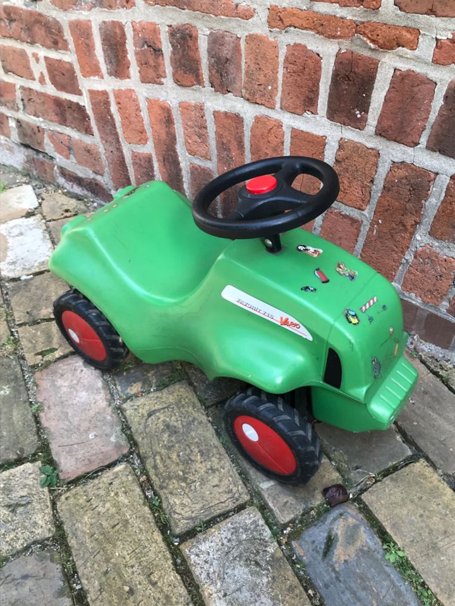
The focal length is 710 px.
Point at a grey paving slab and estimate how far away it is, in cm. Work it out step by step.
Pixel: (184, 456)
Edge pixels: (152, 393), (213, 516)
Span in pixels = √((213 - 152)² + (516 - 393)²) = 137 px
True span ≈ 19.2 cm
Depth = focal length · true span / span in pixels = 710 · 19.2 / 137 = 99.5 cm
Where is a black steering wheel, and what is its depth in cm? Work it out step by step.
Pixel: (266, 197)
Edge pixels: (193, 216), (337, 178)
Span in pixels = √((337 - 193)² + (216 - 178)²) = 149 px
True span ≈ 17.6 cm
Depth = focal length · true span / span in pixels = 710 · 17.6 / 149 = 83.9 cm
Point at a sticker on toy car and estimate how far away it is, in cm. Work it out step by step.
Pixel: (264, 310)
Edge pixels: (223, 289), (312, 337)
Span in pixels = √((312 - 223)² + (337 - 289)²) = 101 px
True span ≈ 12.5 cm
Depth = focal length · true span / span in pixels = 710 · 12.5 / 101 = 87.9 cm
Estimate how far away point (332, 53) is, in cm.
91.9
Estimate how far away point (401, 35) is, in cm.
86.1
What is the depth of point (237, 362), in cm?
88.8
